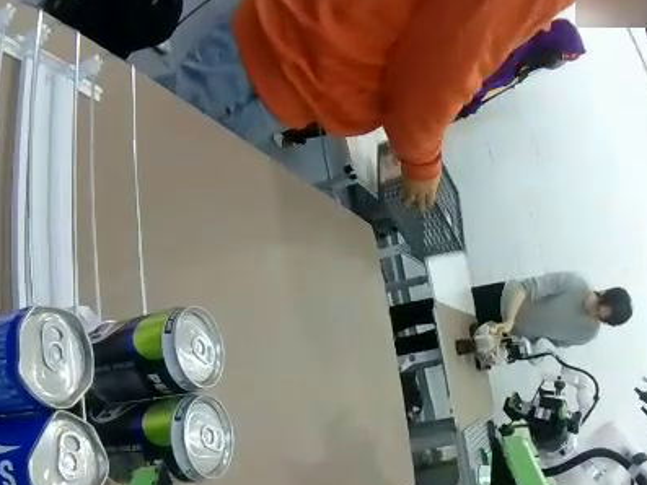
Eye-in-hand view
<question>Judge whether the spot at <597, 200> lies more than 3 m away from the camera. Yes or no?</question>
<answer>Yes.</answer>
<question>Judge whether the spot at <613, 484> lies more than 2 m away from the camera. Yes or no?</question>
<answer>No.</answer>
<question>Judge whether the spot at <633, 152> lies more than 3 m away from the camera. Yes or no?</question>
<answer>Yes.</answer>
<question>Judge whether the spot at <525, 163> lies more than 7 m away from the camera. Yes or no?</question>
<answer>No.</answer>
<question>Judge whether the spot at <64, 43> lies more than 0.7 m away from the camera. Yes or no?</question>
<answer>No.</answer>
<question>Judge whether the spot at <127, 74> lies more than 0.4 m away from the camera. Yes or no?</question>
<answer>Yes.</answer>
